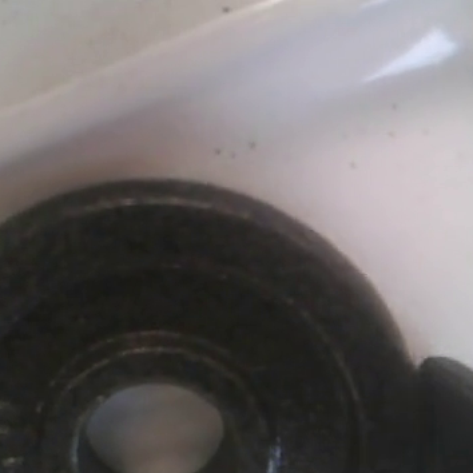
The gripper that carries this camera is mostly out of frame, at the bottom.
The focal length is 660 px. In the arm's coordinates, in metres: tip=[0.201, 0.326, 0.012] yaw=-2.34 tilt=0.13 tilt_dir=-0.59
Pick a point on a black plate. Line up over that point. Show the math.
Black plate: at (154, 421)
Going straight down, the gripper lands at: (139, 460)
Gap right in the picture ~ 0.003 m
Gap up in the picture ~ 0.007 m
Picture right, in the arm's axes = (cos(yaw), sin(yaw)) = (cos(-2.34), sin(-2.34)) = (-0.696, -0.718)
Picture up, in the arm's axes = (-sin(yaw), cos(yaw)) = (0.718, -0.696)
Move = gap right * picture right + gap up * picture up = 0.003 * (-0.696, -0.718) + 0.007 * (0.718, -0.696) = (0.003, -0.007) m
Goal = tip + move = (0.201, 0.326) + (0.003, -0.007) = (0.204, 0.319) m
Length of the move = sqrt(0.003**2 + (-0.007)**2) = 0.008 m
Lined up before moving (within 0.02 m)? 0.008 < 0.02, so yes
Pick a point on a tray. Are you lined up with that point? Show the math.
Tray: at (466, 169)
Going straight down, the gripper lands at: (139, 460)
Gap right in the picture ~ 0.057 m
Gap up in the picture ~ 0.054 m
Picture right, in the arm's axes = (cos(yaw), sin(yaw)) = (cos(-2.34), sin(-2.34)) = (-0.696, -0.718)
Picture up, in the arm's axes = (-sin(yaw), cos(yaw)) = (0.718, -0.696)
Move = gap right * picture right + gap up * picture up = 0.057 * (-0.696, -0.718) + 0.054 * (0.718, -0.696) = (-0.001, -0.079) m
Goal = tip + move = (0.201, 0.326) + (-0.001, -0.079) = (0.200, 0.247) m
Length of the move = sqrt((-0.001)**2 + (-0.079)**2) = 0.079 m
Lined up (within 0.02 m)? 0.079 >= 0.02, so no
